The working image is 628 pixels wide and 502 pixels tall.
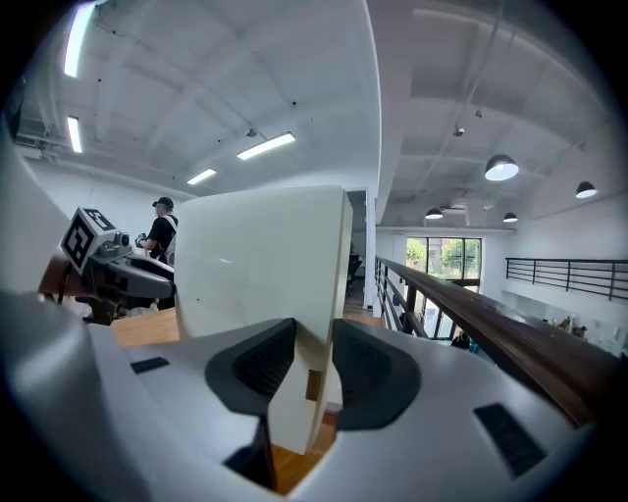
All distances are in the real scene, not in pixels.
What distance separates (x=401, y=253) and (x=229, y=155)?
643.8 centimetres

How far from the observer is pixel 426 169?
3.045m

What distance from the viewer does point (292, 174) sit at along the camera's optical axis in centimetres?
328.5

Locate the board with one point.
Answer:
(260, 266)

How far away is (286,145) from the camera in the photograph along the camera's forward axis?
2981mm

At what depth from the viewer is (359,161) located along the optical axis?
2.778m

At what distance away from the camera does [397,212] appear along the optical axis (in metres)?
4.904

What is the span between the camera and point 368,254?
262.8 centimetres

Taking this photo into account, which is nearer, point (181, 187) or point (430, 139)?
point (430, 139)

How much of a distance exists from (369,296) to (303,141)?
3.530 metres

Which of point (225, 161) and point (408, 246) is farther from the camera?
point (408, 246)

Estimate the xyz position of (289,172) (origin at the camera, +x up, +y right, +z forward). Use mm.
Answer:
(1819, -581, 3322)

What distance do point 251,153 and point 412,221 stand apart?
5.330 metres

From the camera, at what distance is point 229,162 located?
343.0cm

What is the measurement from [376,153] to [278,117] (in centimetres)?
209.4

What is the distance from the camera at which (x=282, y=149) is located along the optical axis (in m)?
3.099

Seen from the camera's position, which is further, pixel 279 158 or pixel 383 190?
pixel 279 158

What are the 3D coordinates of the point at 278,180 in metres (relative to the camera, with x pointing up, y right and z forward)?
(1.640, -0.886, 3.418)
